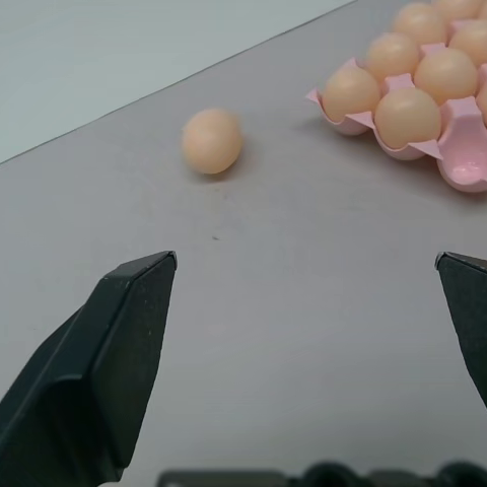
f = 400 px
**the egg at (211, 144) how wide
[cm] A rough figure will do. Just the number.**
4

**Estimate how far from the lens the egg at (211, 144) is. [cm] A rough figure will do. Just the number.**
24

